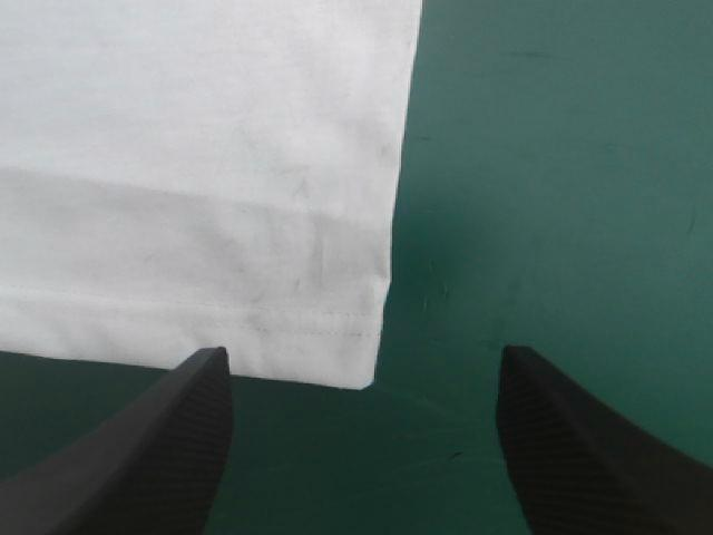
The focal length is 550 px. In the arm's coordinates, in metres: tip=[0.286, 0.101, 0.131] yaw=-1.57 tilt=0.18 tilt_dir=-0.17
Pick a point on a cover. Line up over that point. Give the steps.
Cover: at (223, 201)
Where the gripper would land: (354, 313)
Offset right in the picture ≈ -0.039 m
Offset up in the picture ≈ 0.035 m
Picture right, in the arm's axes = (cos(yaw), sin(yaw)) = (cos(-1.57), sin(-1.57)) = (0.001, -1.000)
Picture up, in the arm's axes = (-sin(yaw), cos(yaw)) = (1.000, 0.001)
Move = offset right × picture right + offset up × picture up = -0.039 × (0.001, -1.000) + 0.035 × (1.000, 0.001) = (0.035, 0.039) m
New position = tip + move = (0.286, 0.101) + (0.035, 0.039) = (0.321, 0.140) m
Distance to move = √(0.035² + 0.039²) = 0.052 m
Lined up already (within 0.02 m)? 0.052 ≥ 0.02, so no
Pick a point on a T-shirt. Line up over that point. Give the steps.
T-shirt: at (201, 167)
Where the gripper would land: (354, 313)
Offset right in the picture ≈ -0.045 m
Offset up in the picture ≈ 0.045 m
Picture right, in the arm's axes = (cos(yaw), sin(yaw)) = (cos(-1.57), sin(-1.57)) = (0.001, -1.000)
Picture up, in the arm's axes = (-sin(yaw), cos(yaw)) = (1.000, 0.001)
Move = offset right × picture right + offset up × picture up = -0.045 × (0.001, -1.000) + 0.045 × (1.000, 0.001) = (0.045, 0.045) m
New position = tip + move = (0.286, 0.101) + (0.045, 0.045) = (0.331, 0.146) m
Distance to move = √(0.045² + 0.045²) = 0.064 m
Lined up already (within 0.02 m)? 0.064 ≥ 0.02, so no
